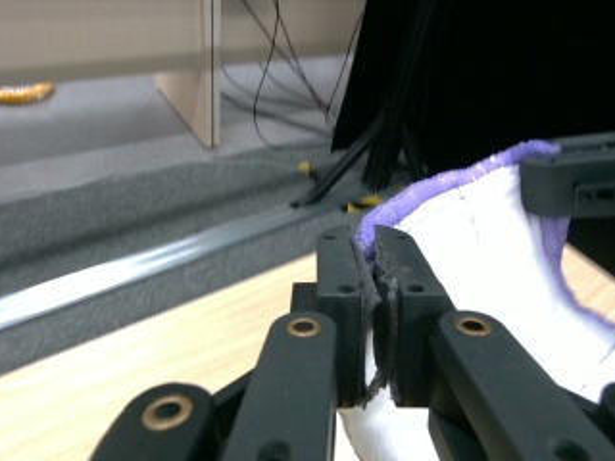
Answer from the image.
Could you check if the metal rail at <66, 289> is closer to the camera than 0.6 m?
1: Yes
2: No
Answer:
2: No
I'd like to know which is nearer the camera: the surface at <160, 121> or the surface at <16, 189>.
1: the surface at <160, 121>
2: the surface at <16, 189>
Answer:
2: the surface at <16, 189>
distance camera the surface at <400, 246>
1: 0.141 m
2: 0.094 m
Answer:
2: 0.094 m
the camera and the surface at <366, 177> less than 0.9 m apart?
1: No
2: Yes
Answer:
1: No
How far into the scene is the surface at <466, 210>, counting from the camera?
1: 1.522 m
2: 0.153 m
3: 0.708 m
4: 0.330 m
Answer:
2: 0.153 m
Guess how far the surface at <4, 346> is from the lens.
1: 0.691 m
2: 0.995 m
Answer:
2: 0.995 m
